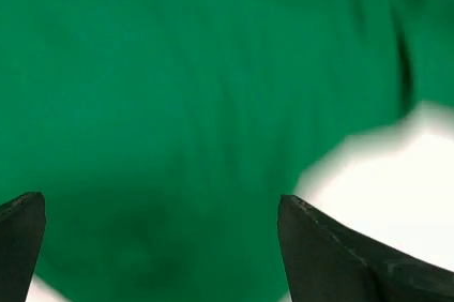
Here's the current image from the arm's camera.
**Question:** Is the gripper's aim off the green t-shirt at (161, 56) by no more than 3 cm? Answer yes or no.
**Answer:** No.

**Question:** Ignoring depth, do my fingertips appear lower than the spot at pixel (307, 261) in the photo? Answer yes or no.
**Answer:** No.

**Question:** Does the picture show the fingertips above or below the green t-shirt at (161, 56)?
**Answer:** Below.

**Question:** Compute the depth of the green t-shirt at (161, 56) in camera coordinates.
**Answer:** Approx. 28 cm.

